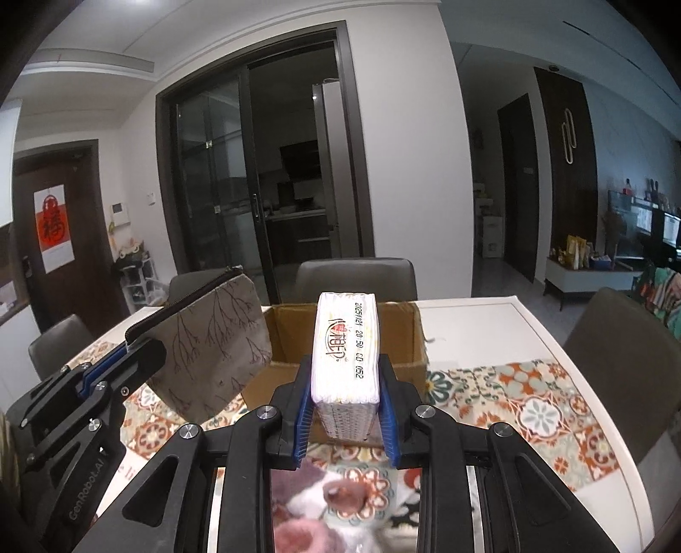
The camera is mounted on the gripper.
**Question:** Less than 0.02 m between the lens and the spot at pixel 179,477?
**Answer:** no

**Question:** Less than 1 m between the lens and the spot at pixel 163,247?
**Answer:** no

**Question:** Less than 2.4 m between the lens and the spot at pixel 162,226?
**Answer:** yes

**Question:** Less than 1 m between the lens and the spot at pixel 343,249?
**Answer:** no

